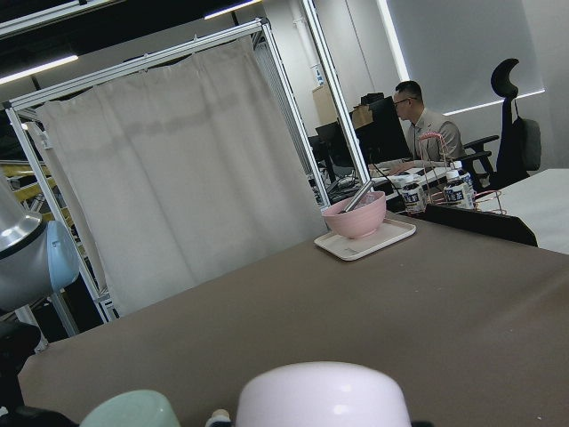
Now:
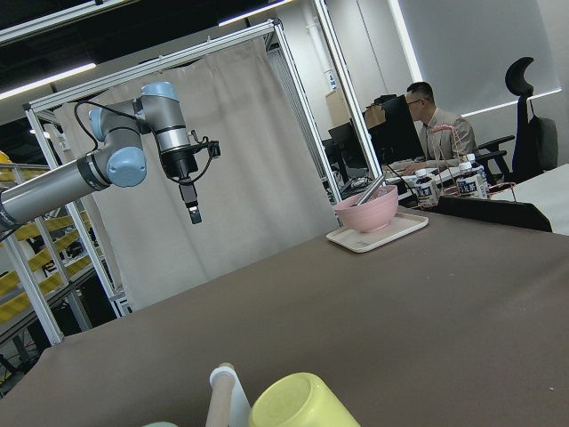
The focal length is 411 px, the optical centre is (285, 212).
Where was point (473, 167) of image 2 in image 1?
[460, 175]
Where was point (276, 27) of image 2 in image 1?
[263, 26]
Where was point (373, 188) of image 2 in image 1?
[361, 193]
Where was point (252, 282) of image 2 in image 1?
[240, 289]
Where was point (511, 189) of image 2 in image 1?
[496, 196]
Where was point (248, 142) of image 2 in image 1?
[235, 143]
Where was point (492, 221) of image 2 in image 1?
[479, 232]
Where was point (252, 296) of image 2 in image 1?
[241, 305]
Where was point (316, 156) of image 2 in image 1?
[303, 154]
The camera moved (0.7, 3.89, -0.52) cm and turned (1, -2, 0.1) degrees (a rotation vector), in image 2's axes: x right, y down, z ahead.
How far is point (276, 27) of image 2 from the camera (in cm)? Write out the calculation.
Same point in image 1: (263, 26)
Lens distortion: small
Without the rotation = (263, 26) rotated by (-1, 2, -0.1) degrees = (277, 35)
Parallax in y = 35 − 27 = 8 px, too small to triangulate
Depth by eye ≈ 195.7 cm
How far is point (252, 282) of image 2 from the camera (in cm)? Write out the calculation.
Same point in image 1: (240, 289)
Lens distortion: small
Without the rotation = (240, 289) rotated by (-1, 2, -0.1) degrees = (254, 296)
Parallax in y = 296 − 282 = 14 px
Pixels from centre = 296 − 212 = 84 px
Depth = (focal length × move down − pixels from centre × move ahead) / parallax = (411 × 3.89 − 84 × (-0.52)) / 14 = (1598.79 − (-43.68)) / 14 = 1642.47 / 14 = 117.3 cm
